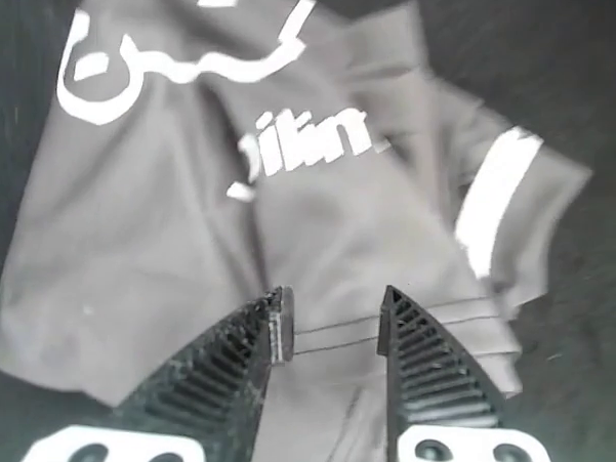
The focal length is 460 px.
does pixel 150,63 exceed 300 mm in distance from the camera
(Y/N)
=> N
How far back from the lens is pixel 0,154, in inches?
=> Looks like 8.0 in.
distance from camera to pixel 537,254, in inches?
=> Roughly 7.7 in.
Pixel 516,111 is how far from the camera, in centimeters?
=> Pixel 516,111 sits about 19.4 cm away.
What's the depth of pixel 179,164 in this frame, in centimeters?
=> Looks like 17.5 cm.
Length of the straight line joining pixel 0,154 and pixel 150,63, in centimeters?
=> Somewhere around 8.4 cm.
